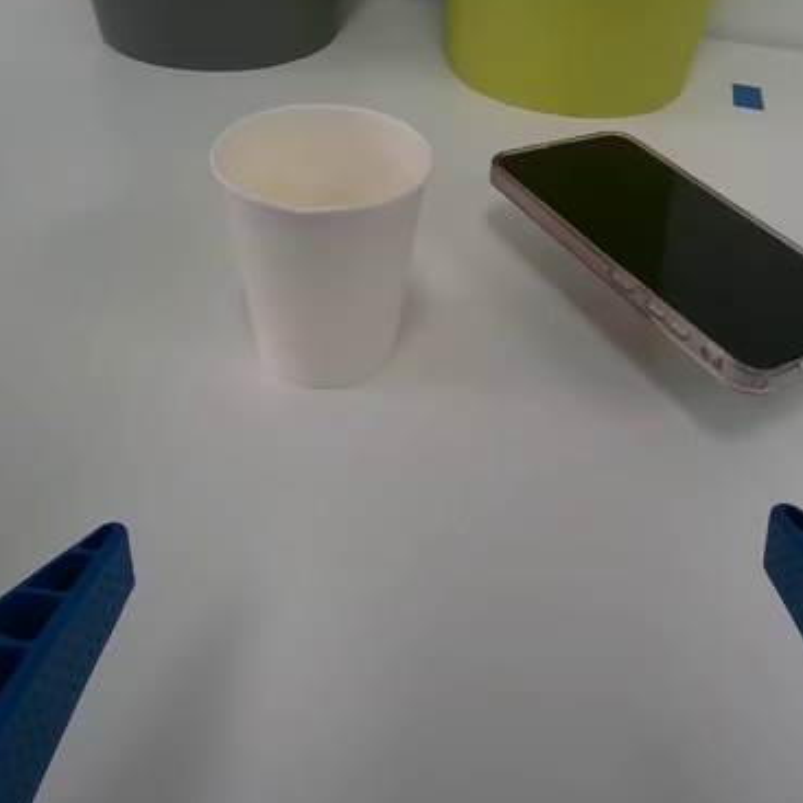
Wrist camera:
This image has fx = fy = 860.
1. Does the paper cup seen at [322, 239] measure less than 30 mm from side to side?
No
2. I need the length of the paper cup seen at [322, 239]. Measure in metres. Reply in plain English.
End to end, the paper cup seen at [322, 239] spans about 0.101 m.
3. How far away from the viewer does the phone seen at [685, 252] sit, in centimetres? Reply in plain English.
From the lens, the phone seen at [685, 252] is about 33.2 cm away.
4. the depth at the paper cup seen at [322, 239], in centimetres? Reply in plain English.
Seen from the camera, the paper cup seen at [322, 239] lies at a depth of 26.0 cm.
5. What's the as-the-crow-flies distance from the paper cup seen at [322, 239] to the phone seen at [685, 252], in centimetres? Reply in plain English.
The distance separating the paper cup seen at [322, 239] and the phone seen at [685, 252] is roughly 14.8 cm.
